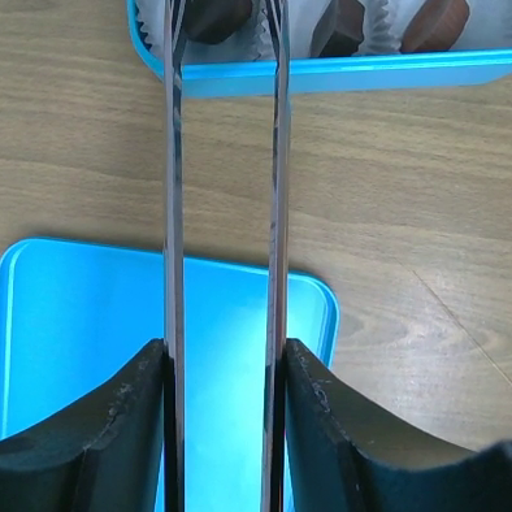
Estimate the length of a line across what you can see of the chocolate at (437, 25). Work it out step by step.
Actual size ≈ 2.2 cm
Edges: (420, 11), (456, 40)
Size in pixels = √((456 − 420)² + (40 − 11)²) = 46 px
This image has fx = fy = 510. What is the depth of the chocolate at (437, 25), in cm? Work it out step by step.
Depth = focal length × actual size / size in pixels = 510 × 2.2 / 46 = 24.4 cm
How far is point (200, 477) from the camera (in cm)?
30.4
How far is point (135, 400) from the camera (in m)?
0.100
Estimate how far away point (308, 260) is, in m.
0.278
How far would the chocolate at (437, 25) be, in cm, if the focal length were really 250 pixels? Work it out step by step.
Depth = focal length × actual size / size in pixels = 250 × 2.2 / 46 = 12.0 cm
